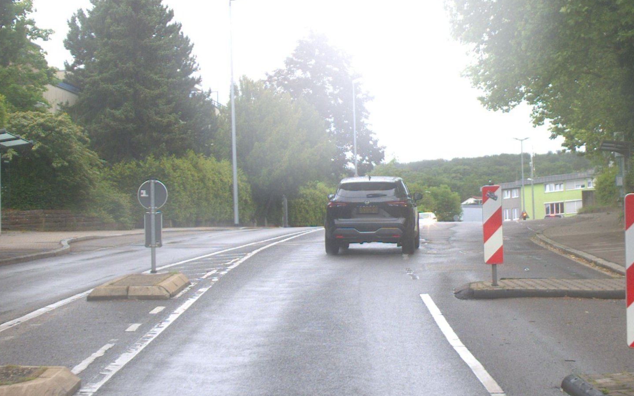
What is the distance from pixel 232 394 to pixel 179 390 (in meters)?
0.44

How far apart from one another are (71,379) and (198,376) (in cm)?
150

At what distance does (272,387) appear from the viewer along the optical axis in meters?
11.1

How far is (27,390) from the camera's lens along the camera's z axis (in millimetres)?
10008

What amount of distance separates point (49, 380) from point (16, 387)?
287 millimetres

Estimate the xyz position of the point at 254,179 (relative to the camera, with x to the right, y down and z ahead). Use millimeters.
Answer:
(-3290, -958, 78647)

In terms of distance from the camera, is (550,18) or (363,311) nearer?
(363,311)

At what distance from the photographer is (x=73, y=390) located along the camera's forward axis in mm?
10240

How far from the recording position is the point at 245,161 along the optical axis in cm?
7982

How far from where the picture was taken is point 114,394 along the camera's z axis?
10392mm

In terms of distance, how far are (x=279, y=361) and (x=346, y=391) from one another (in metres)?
1.66

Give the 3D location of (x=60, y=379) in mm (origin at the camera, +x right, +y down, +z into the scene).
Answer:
(-1751, 1235, 10242)

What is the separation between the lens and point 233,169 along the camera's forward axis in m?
74.0

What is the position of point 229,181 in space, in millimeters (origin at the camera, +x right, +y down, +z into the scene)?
(-4169, -768, 71942)

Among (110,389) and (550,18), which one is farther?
(550,18)

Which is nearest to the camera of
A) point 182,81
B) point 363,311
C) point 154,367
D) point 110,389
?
point 110,389

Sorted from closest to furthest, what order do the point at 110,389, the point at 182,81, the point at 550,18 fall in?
the point at 110,389 → the point at 550,18 → the point at 182,81

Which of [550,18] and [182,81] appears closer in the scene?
[550,18]

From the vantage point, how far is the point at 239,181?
7421cm

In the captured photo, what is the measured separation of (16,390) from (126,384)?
30.1 inches

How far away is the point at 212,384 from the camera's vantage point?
10.6 metres

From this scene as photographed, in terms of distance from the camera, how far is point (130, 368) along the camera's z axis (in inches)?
480

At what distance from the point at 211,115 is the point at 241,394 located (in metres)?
67.5
